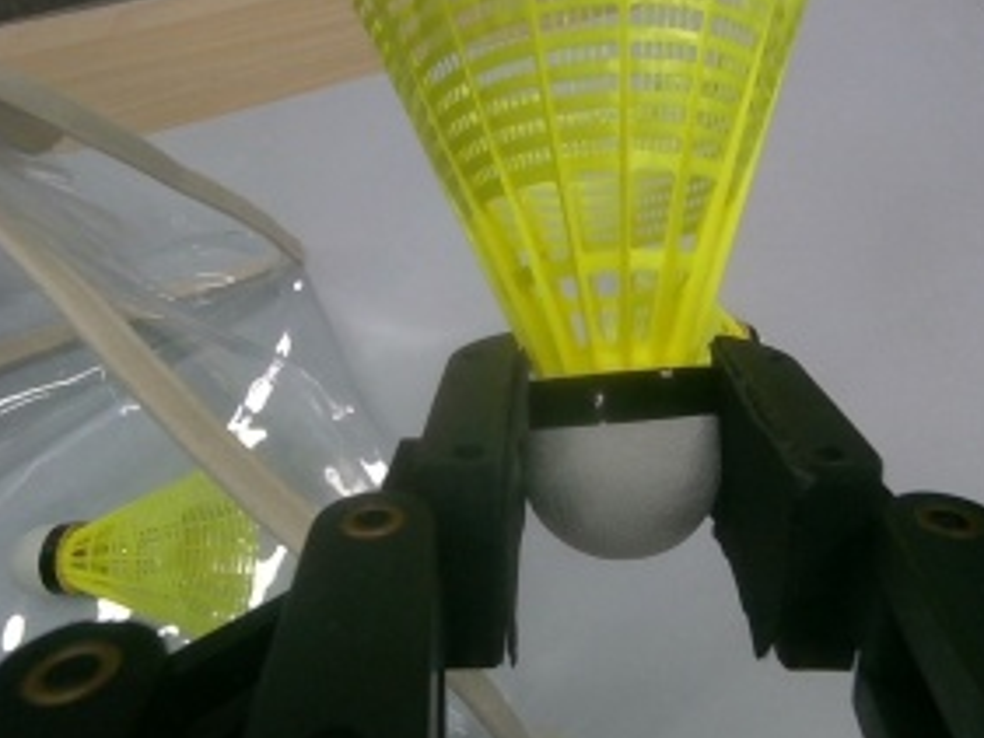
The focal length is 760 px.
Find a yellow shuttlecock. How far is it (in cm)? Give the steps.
Position in the image: (162, 554)
Edge pixels: (120, 507), (162, 622)
Apparent span = sqrt((162 - 120)^2 + (622 - 507)^2) = 122 px
Physical span ≈ 4.5 cm
Distance = focal length * physical span / apparent span = 760 * 4.5 / 122 = 28.0 cm
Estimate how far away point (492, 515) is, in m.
0.073
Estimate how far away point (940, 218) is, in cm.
47.2
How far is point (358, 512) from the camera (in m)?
0.071
